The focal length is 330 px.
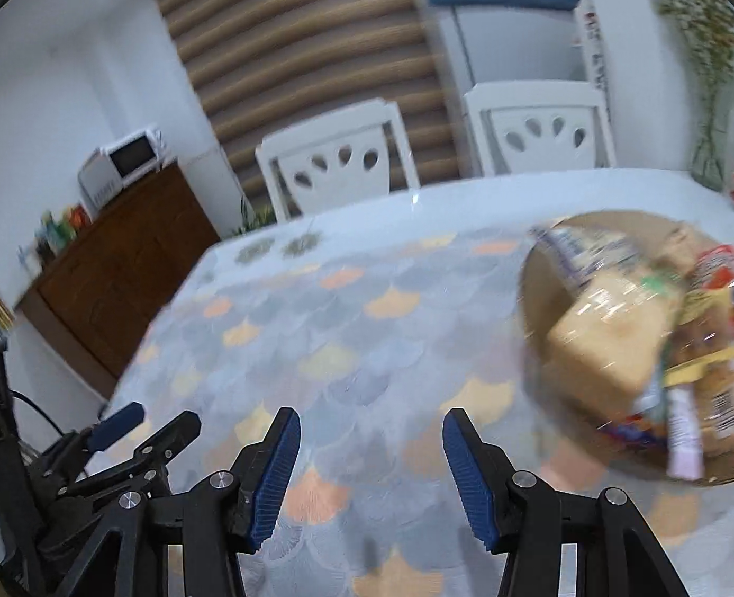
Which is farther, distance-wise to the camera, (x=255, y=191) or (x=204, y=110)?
(x=255, y=191)

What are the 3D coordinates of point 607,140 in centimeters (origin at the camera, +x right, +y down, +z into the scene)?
(57.8, -40.4, 56.6)

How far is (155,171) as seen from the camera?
1.401 metres

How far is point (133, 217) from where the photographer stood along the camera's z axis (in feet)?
3.958

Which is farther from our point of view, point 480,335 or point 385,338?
point 385,338

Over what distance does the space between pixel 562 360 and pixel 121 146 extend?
1858 mm

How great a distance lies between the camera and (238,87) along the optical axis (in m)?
1.417

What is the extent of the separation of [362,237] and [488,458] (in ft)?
1.466

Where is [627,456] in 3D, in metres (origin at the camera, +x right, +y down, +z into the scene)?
(0.184, 0.104, 0.153)

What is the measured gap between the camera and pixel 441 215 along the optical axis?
485 mm

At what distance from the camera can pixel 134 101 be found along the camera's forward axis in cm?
133.8

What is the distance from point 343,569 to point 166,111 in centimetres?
217.4

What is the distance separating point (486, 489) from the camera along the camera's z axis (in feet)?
0.225

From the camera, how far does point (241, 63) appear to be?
52.29 inches

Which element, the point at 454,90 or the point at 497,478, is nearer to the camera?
the point at 497,478

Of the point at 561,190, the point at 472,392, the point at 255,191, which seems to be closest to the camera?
the point at 472,392

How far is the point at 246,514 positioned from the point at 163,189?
5.991 feet

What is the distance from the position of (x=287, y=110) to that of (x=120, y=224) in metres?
1.017

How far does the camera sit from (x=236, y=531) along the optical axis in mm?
56

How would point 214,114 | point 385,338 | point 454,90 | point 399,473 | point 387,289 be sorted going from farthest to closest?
point 214,114 → point 454,90 → point 387,289 → point 385,338 → point 399,473

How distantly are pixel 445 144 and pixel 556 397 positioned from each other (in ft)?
5.475

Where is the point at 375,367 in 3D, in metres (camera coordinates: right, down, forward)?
(0.008, 0.062, 0.289)

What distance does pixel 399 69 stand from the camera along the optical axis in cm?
134.8
